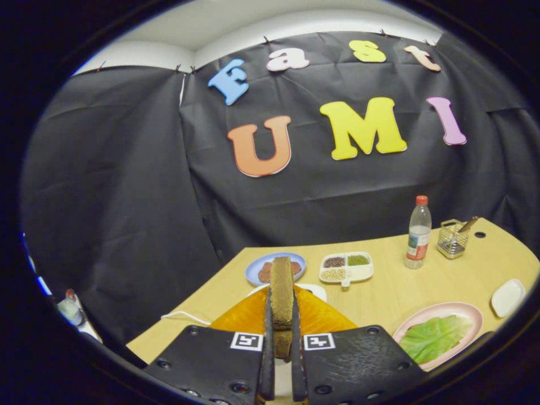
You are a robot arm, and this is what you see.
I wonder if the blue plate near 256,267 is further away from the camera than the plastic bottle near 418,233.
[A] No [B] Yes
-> [B] Yes
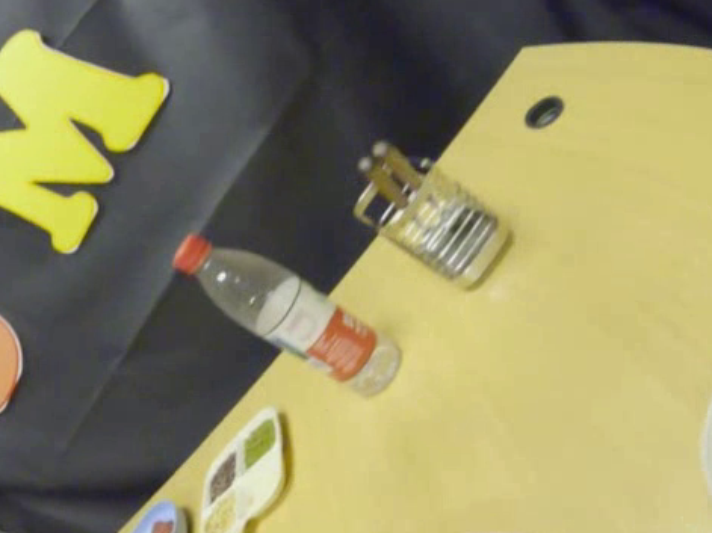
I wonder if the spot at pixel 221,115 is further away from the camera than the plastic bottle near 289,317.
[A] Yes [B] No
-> [A] Yes
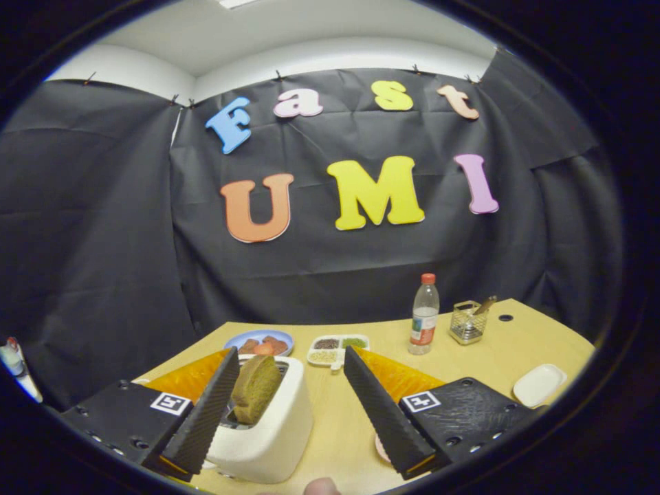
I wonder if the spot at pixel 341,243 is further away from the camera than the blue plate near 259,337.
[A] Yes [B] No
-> [A] Yes
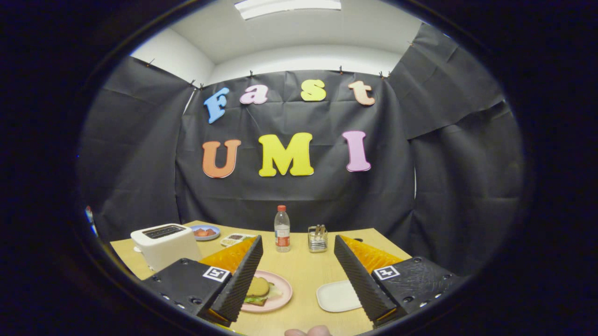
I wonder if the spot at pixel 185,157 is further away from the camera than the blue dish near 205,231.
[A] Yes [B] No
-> [A] Yes
